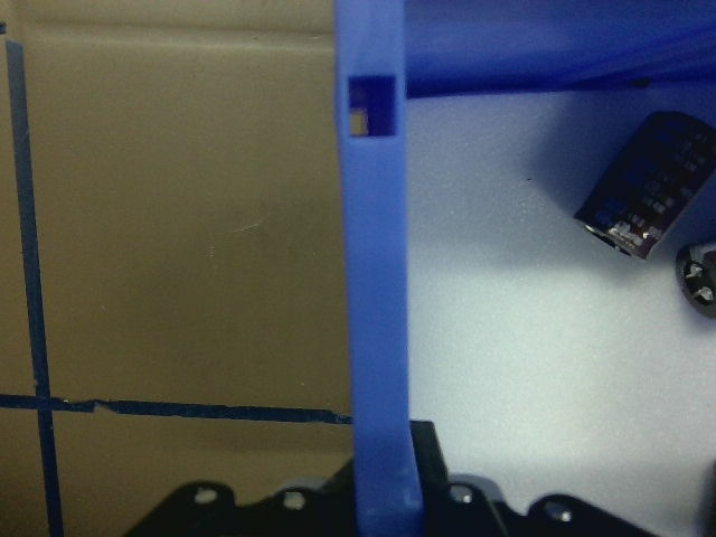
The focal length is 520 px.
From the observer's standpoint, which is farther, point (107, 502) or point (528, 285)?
point (107, 502)

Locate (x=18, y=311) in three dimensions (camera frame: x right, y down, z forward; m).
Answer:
(-0.225, 0.029, 0.338)

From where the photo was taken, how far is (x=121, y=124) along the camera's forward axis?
31.4 cm

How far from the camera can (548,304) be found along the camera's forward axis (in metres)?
0.249

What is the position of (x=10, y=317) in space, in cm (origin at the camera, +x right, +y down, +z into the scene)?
(-23.1, 3.3, 33.9)

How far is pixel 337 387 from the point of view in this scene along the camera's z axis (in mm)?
348

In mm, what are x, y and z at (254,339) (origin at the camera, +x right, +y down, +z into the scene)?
(-71, 48, 342)

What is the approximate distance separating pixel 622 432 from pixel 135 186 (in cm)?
31.0

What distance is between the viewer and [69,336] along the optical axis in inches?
13.43

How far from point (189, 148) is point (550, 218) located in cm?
21.4

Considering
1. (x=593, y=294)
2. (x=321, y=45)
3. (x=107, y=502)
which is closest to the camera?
(x=593, y=294)

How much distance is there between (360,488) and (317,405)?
255mm

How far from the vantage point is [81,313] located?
33.8 centimetres

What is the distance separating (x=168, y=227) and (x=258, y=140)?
8.0 centimetres

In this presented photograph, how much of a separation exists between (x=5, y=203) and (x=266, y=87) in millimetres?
181

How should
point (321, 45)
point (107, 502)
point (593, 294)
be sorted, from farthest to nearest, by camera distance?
1. point (107, 502)
2. point (321, 45)
3. point (593, 294)

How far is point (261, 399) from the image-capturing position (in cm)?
35.0

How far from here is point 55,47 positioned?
305 millimetres

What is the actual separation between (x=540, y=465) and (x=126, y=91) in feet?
1.036

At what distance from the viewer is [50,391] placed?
1.145 feet

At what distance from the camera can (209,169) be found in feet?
1.049

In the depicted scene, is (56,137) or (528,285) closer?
(528,285)

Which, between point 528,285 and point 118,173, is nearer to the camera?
point 528,285
